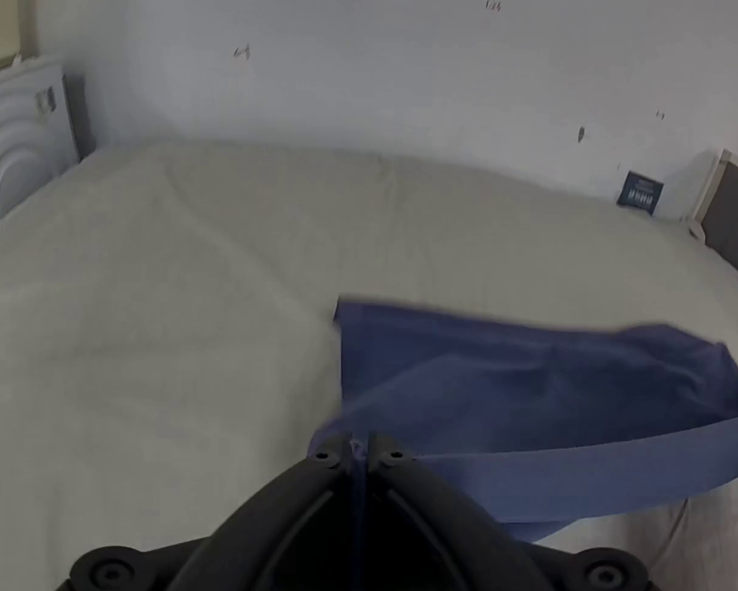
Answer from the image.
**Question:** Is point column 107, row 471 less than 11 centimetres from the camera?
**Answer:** nope

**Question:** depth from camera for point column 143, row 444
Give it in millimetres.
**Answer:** 244 millimetres

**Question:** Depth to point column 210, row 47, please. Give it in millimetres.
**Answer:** 735 millimetres

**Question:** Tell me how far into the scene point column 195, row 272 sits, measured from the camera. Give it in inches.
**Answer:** 16.3 inches

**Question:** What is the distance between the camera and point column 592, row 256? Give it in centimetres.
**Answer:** 59.5 centimetres

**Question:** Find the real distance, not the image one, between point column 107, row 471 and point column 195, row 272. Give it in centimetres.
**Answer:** 27.1 centimetres

